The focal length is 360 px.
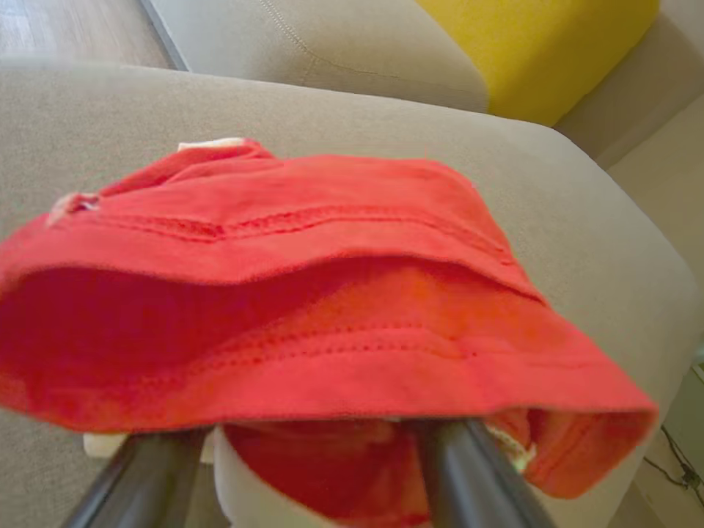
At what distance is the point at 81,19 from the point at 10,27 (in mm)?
182

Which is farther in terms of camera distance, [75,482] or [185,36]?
[185,36]

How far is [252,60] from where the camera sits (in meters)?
0.578

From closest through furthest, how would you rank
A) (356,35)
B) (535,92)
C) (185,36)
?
(356,35)
(185,36)
(535,92)

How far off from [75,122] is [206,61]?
0.567 metres

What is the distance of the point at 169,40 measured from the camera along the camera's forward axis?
827mm

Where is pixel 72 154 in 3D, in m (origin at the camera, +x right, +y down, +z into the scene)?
(-0.180, -0.071, 0.212)

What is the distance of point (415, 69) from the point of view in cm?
64.8

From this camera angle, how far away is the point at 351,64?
21.86 inches

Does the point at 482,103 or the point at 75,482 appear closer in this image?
the point at 75,482

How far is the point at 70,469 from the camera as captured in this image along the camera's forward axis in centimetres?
13.1

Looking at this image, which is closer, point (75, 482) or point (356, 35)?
point (75, 482)

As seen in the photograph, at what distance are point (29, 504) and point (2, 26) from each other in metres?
1.151

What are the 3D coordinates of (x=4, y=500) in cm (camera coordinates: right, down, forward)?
(-13.0, 9.0, 11.6)

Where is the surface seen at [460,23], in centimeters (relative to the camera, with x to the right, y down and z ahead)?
(25.8, -58.0, 89.8)

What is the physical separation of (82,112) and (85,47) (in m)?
0.868

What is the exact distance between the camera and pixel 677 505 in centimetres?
86.1

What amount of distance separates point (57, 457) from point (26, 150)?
0.185 m

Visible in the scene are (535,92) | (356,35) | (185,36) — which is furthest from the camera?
(535,92)

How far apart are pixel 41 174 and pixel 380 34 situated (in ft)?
2.013

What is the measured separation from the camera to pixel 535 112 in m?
0.908

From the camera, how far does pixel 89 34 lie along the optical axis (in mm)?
853

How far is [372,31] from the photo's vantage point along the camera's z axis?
0.635m
